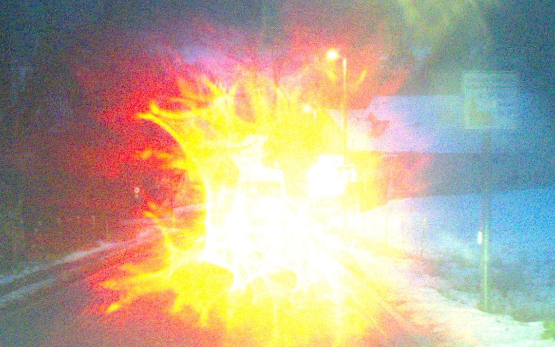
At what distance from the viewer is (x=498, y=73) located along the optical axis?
20.7m

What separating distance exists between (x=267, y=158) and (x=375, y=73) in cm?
593

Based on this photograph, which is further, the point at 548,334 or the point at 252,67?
the point at 252,67

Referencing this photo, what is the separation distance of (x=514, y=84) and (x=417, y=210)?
51679 mm

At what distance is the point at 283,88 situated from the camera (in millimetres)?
72460

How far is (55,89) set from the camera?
46.6 meters

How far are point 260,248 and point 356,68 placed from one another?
3902cm

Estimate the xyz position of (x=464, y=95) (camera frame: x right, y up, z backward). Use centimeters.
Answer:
(234, 96, -2082)

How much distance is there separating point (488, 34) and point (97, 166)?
39.4m

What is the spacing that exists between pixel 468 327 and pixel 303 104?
54601mm

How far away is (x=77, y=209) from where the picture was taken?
57.2 metres

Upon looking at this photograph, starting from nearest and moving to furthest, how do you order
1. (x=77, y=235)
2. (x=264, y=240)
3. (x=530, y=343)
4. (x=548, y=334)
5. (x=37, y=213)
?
(x=530, y=343), (x=548, y=334), (x=264, y=240), (x=37, y=213), (x=77, y=235)

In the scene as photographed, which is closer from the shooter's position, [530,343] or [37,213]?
[530,343]

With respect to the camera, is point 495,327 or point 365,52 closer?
point 495,327

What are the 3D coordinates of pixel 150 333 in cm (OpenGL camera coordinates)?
(-138, -172, -1812)

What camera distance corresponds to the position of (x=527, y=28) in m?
20.6

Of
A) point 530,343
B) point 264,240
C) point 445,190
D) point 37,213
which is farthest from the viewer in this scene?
point 445,190

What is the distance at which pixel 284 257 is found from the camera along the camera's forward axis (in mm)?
33741

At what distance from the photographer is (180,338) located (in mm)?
17624

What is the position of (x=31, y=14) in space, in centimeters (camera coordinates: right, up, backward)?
(-693, 444, -4729)

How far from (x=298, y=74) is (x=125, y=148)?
8.18m

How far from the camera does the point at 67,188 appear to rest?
197ft

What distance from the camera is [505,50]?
2062 cm
